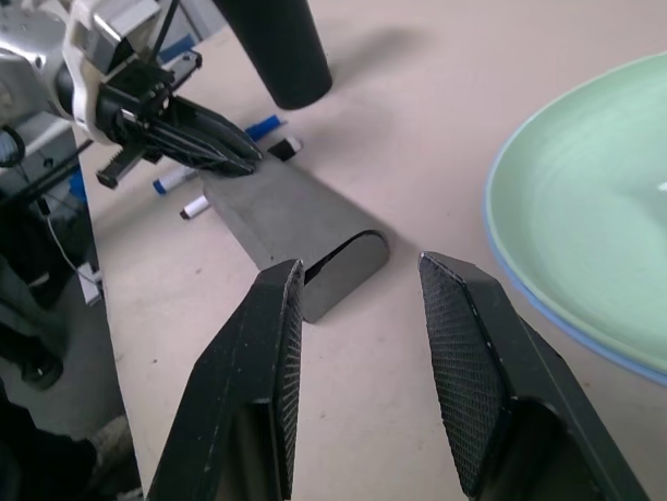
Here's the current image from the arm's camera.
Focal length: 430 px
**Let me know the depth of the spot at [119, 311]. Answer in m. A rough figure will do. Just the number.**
0.30

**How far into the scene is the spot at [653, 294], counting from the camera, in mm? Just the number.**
165

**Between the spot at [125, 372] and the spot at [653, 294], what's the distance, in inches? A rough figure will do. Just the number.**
11

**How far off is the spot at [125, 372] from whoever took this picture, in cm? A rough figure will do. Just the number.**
26

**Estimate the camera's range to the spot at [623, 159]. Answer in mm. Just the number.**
213

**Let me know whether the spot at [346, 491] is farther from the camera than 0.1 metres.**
Yes

